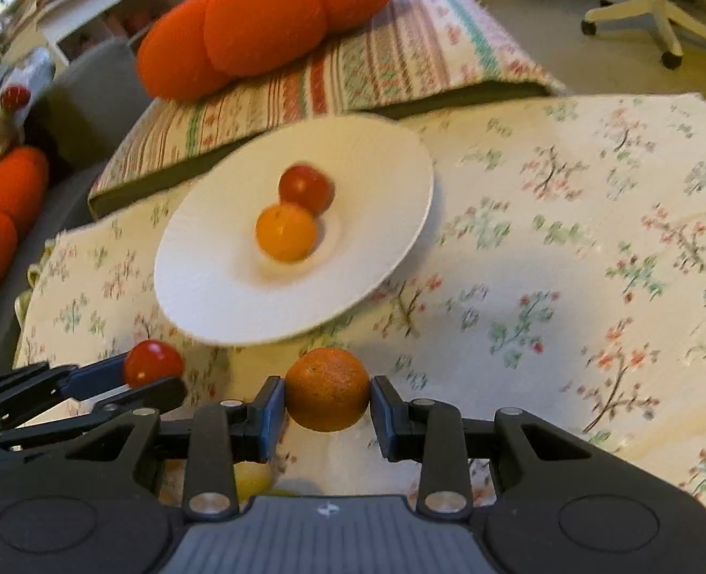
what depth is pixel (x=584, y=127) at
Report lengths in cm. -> 27.5
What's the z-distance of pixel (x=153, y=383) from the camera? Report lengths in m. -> 0.178
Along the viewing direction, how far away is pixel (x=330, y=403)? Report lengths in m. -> 0.132
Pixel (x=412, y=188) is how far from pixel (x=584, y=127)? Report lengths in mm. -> 176
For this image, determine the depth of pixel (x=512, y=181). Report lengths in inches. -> 10.7
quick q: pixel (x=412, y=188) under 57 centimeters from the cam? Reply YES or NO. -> YES
